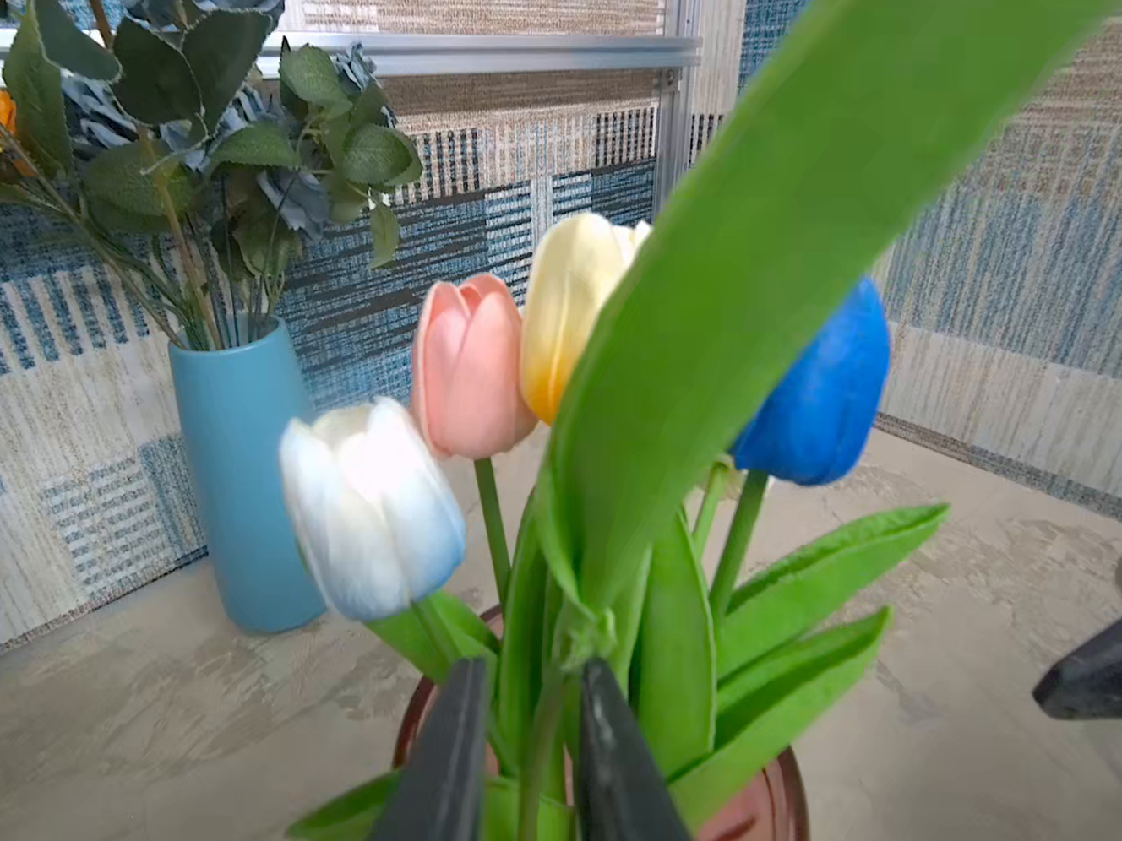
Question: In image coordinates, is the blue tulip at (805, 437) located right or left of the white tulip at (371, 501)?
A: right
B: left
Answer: A

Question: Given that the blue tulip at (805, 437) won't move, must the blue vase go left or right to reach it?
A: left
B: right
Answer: B

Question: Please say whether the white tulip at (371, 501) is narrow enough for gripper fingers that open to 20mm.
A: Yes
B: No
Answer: B

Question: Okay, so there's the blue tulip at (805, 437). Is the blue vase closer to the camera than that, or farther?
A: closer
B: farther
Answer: B

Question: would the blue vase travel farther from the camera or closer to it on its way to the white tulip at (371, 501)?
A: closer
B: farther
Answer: A

